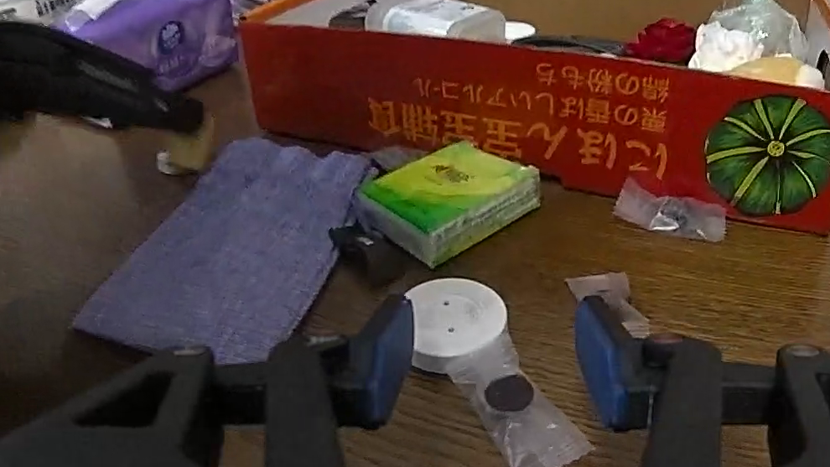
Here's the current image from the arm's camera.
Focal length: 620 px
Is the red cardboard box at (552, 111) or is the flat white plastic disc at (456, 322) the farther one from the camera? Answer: the red cardboard box
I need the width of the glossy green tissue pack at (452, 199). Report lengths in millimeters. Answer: 67mm
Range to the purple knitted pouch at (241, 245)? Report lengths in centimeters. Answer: 24.5cm
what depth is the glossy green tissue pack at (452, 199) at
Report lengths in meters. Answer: 0.252m
